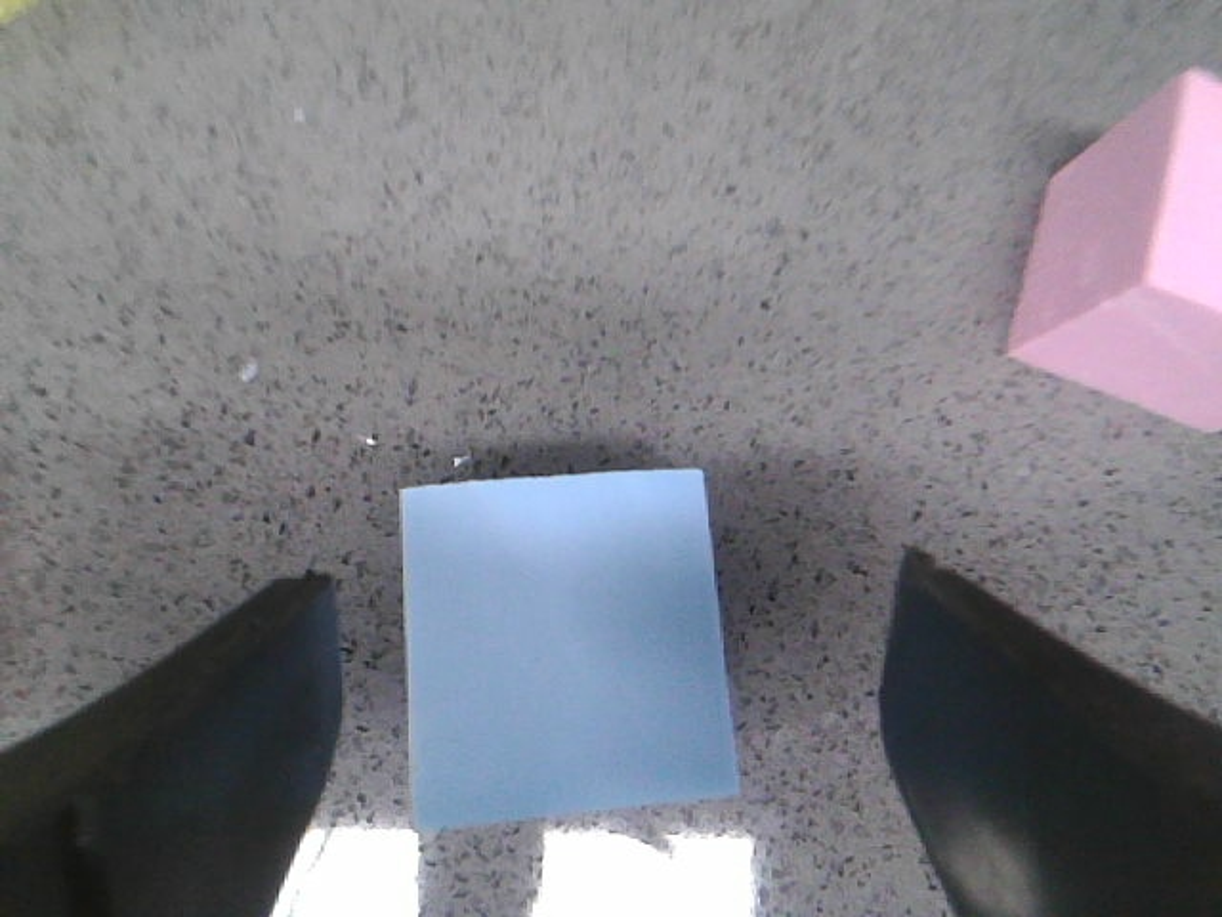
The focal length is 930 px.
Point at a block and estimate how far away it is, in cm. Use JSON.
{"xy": [569, 688], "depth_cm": 17.5}
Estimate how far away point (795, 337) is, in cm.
26.1
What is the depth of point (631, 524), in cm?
18.4
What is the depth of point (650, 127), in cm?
27.1
